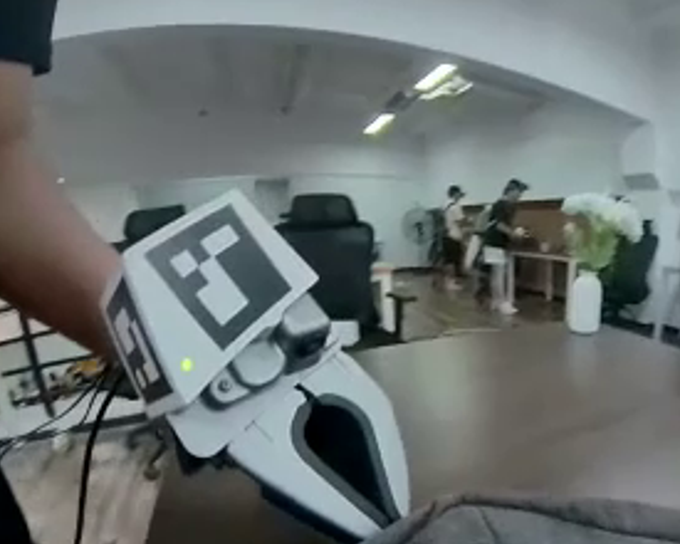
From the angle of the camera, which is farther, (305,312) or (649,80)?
(649,80)

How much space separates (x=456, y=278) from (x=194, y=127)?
15.028 feet

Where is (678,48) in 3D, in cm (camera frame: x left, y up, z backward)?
(-271.1, 229.3, -235.2)

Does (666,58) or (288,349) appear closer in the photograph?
(288,349)

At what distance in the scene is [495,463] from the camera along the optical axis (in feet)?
0.883

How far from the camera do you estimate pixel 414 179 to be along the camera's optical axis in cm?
645.7

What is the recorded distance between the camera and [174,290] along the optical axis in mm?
157

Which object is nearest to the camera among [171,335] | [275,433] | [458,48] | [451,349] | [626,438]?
[171,335]

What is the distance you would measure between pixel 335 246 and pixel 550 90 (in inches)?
85.12

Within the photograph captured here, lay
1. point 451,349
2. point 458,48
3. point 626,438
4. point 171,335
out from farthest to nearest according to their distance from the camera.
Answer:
point 458,48
point 451,349
point 626,438
point 171,335

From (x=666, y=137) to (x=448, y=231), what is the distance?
10.960ft

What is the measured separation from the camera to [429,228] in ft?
20.672

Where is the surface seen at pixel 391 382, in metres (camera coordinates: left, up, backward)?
(-0.064, -0.146, -0.490)

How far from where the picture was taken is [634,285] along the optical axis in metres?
2.773

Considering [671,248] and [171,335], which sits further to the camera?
[671,248]

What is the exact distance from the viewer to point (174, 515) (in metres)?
0.275

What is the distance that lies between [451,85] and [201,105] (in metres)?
3.649

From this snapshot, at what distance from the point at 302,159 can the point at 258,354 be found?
6415mm

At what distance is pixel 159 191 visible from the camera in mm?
5990

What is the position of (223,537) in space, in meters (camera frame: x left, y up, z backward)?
(0.099, -0.182, -0.242)

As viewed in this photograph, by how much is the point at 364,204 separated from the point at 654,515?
21.283 feet

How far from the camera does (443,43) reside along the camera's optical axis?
2.254 metres

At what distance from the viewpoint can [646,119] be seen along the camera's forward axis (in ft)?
8.661
